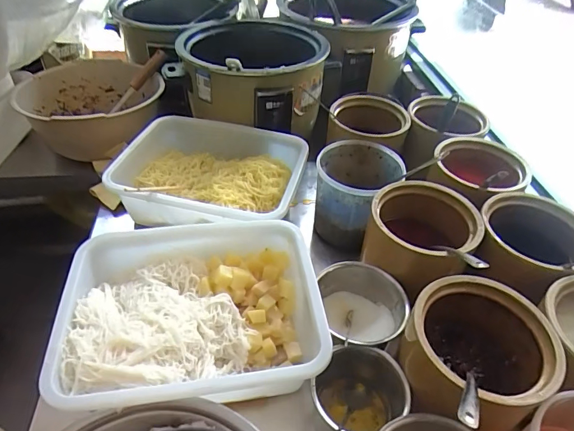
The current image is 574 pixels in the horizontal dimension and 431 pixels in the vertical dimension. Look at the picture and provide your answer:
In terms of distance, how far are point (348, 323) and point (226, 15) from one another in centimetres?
83.8

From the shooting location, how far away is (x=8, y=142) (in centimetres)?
93.1

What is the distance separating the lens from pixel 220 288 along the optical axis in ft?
2.02

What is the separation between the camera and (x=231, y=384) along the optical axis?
46.2 cm

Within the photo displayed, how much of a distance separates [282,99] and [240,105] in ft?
0.29

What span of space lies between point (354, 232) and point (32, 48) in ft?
2.78

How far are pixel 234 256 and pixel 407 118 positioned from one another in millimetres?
465

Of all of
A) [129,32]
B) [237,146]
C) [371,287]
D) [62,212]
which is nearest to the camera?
[371,287]

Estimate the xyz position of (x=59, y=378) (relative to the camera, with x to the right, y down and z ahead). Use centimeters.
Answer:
(-26.3, 18.8, 47.1)

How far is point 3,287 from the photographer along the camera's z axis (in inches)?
49.19

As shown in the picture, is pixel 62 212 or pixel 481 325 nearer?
pixel 481 325

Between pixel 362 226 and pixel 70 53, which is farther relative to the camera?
pixel 70 53

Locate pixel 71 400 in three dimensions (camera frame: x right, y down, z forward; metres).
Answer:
(-0.234, 0.200, 0.442)

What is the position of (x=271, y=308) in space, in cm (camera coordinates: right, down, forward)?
(-2.4, 14.4, 63.0)

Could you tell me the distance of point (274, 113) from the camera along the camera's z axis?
2.870 feet

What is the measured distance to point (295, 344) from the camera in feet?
1.99

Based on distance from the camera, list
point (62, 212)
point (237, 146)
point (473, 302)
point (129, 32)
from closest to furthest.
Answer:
point (473, 302) → point (237, 146) → point (129, 32) → point (62, 212)

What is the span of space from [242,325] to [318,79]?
0.60m

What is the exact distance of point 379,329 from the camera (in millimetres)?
613

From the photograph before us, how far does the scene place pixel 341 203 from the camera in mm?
721

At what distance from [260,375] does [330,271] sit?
214mm

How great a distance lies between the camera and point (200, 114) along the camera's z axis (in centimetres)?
94.0
